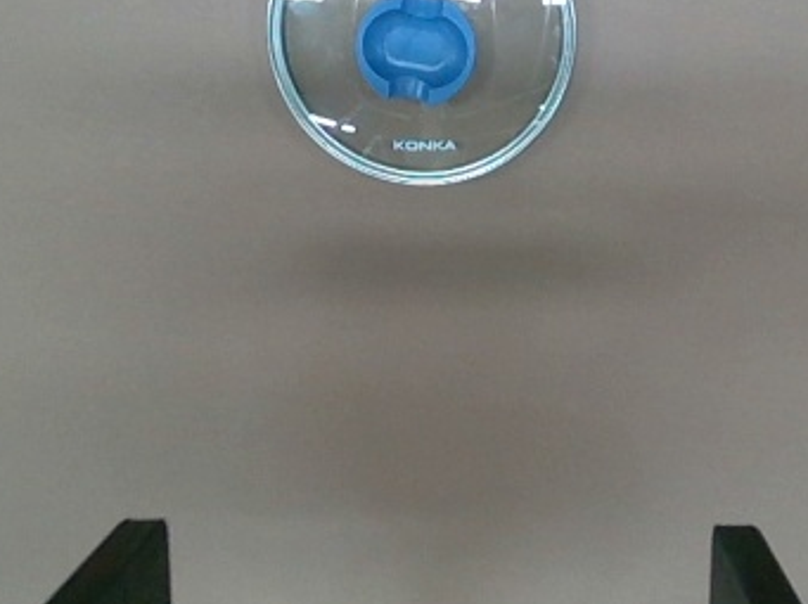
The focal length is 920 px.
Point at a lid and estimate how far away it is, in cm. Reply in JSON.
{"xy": [418, 1], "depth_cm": 50.5}
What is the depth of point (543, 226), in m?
0.555
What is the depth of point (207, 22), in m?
0.512
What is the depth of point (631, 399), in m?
0.593
